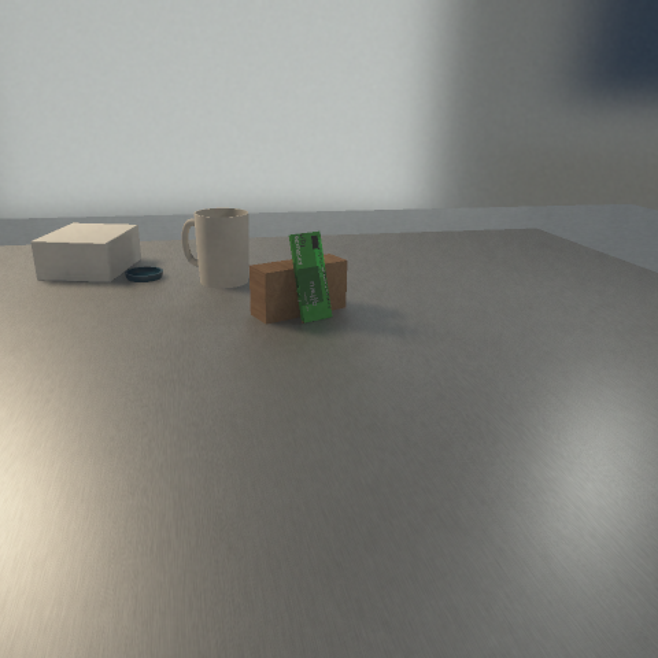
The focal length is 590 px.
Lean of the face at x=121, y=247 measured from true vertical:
0 degrees
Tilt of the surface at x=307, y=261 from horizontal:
73 degrees
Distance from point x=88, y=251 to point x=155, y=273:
9.8cm
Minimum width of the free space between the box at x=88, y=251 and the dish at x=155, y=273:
1.3cm
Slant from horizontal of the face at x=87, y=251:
90 degrees
